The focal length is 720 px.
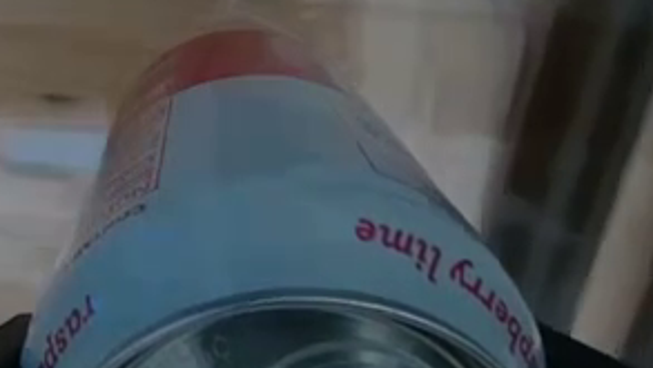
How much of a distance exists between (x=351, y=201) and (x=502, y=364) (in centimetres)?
2.2

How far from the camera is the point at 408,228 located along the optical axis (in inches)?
3.15

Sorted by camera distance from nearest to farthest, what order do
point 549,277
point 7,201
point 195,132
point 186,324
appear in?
point 186,324 → point 195,132 → point 7,201 → point 549,277

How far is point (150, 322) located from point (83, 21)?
125mm

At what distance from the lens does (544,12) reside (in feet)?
0.659

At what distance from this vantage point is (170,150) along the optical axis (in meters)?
0.097

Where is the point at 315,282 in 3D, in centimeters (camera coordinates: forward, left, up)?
(7.1, 0.1, -1.0)

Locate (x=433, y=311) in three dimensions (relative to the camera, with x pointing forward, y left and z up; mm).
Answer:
(74, -10, -13)

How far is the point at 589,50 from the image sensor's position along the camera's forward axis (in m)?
0.207

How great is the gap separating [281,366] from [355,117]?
48 millimetres

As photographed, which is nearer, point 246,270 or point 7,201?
point 246,270

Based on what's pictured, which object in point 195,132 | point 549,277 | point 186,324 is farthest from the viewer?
point 549,277

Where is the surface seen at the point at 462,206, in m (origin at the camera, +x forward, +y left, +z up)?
(0.215, -0.037, -0.007)

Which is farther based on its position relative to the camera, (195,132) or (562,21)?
(562,21)

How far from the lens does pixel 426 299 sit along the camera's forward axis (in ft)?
0.244

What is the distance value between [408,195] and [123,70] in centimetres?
11.6

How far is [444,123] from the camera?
8.09 inches

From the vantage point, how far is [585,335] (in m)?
0.239

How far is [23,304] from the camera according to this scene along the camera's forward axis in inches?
7.65

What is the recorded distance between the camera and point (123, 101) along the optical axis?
0.173 m

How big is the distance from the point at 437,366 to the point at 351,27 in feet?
0.415

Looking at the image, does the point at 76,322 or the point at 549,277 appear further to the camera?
the point at 549,277

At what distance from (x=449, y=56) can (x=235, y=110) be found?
104 millimetres
